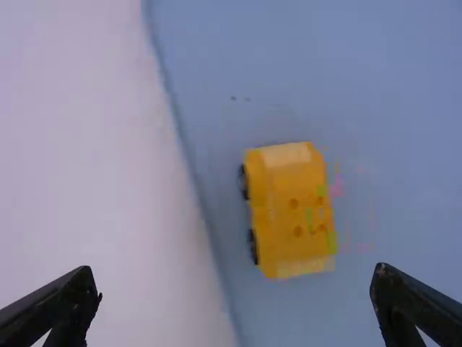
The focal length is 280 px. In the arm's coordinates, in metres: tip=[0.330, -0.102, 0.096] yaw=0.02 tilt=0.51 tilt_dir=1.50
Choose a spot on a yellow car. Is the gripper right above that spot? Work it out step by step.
Yellow car: pixel (283, 177)
Going straight down, the gripper lands at: (226, 229)
Error right in the picture ≈ 0.038 m
Error up in the picture ≈ 0.039 m
Picture right, in the arm's axes = (cos(yaw), sin(yaw)) = (cos(0.02), sin(0.02)) = (1.000, 0.020)
Picture up, in the arm's axes = (-sin(yaw), cos(yaw)) = (-0.020, 1.000)
Move = error right × picture right + error up × picture up = 0.038 × (1.000, 0.020) + 0.039 × (-0.020, 1.000) = (0.037, 0.040) m
Goal = tip + move = (0.330, -0.102) + (0.037, 0.040) = (0.367, -0.062) m
Distance to move = √(0.037² + 0.040²) = 0.054 m
Lined up (within 0.02 m)? 0.054 ≥ 0.02, so no
